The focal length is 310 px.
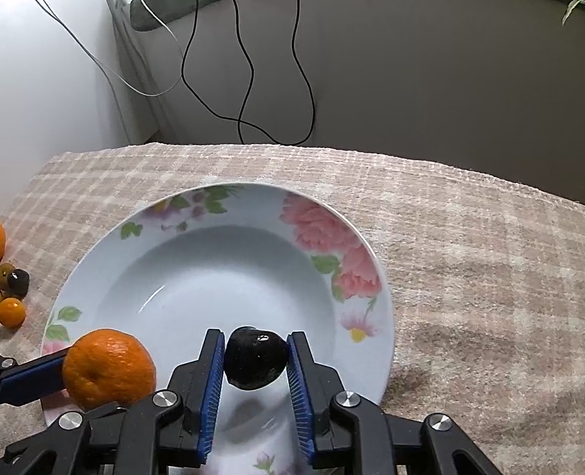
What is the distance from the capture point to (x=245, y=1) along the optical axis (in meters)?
0.384

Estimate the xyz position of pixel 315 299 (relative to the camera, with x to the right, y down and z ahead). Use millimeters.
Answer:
(11, 29, 144)

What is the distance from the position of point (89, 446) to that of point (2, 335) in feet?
0.720

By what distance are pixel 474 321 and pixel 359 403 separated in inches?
3.98

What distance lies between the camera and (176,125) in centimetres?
62.6

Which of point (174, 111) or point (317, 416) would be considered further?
point (174, 111)

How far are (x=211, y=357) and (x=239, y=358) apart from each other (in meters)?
0.014

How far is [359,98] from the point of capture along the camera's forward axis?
0.478m

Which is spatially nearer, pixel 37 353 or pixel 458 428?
pixel 458 428

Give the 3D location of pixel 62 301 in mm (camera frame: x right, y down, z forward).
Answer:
(-131, 35, 140)

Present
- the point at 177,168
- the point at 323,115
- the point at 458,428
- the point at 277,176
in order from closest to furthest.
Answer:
the point at 458,428 < the point at 277,176 < the point at 177,168 < the point at 323,115

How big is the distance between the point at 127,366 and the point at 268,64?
0.503m

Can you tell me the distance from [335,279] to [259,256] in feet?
0.160

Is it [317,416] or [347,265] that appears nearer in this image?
[317,416]

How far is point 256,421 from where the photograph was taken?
0.114 m

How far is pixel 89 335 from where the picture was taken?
3.77 inches

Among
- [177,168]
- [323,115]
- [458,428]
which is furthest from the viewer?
[323,115]

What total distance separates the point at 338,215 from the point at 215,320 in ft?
0.274

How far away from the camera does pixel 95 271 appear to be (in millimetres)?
158

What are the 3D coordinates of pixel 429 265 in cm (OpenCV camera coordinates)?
(8.0, 1.5, 16.7)

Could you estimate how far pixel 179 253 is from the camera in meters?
0.177

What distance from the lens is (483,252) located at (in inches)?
6.61

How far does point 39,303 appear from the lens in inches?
7.18
